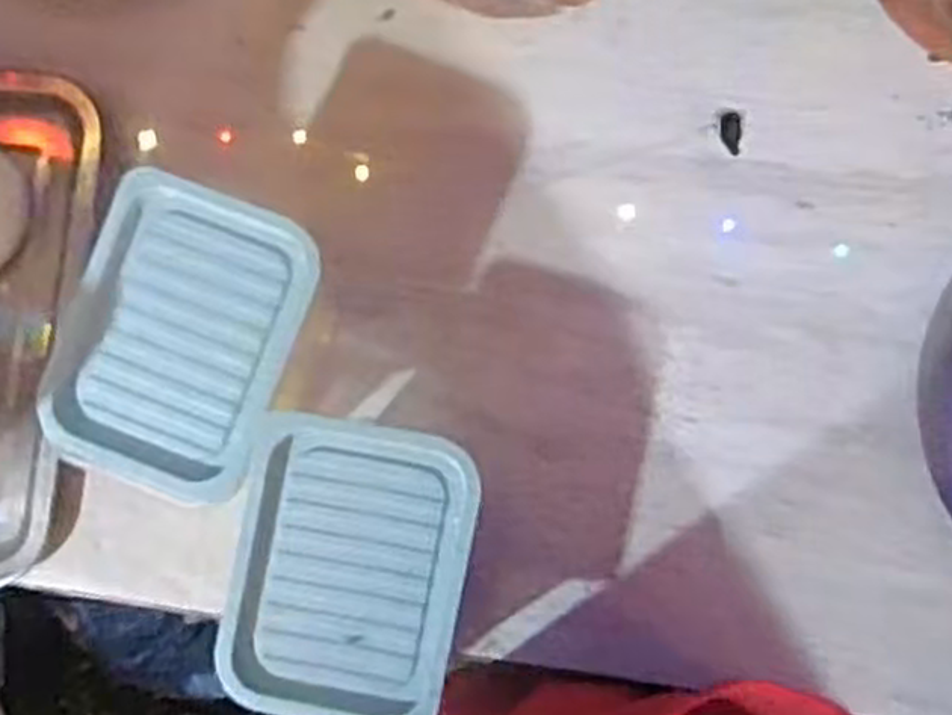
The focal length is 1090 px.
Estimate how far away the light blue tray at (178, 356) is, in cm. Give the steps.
Edge pixels: (231, 197), (123, 479)
Actual span ~ 15.7 cm
Span in the image = sqrt((231 - 123)**2 + (479 - 197)**2) = 302 px
Distance from the camera = focal length * actual span / span in the image = 1090 * 15.7 / 302 = 56.7 cm
